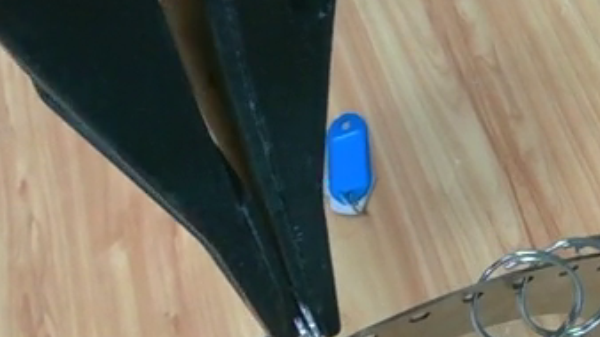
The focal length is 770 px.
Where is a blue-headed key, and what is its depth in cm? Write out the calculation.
Pixel: (348, 164)
Edge pixels: (348, 112), (348, 215)
Apparent size = 215 - 112 = 103 px
Actual size ≈ 5.4 cm
Depth = focal length · actual size / apparent size = 770 · 5.4 / 103 = 40.4 cm
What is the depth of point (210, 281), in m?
0.41
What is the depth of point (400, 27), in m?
0.39
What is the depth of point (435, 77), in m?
0.37
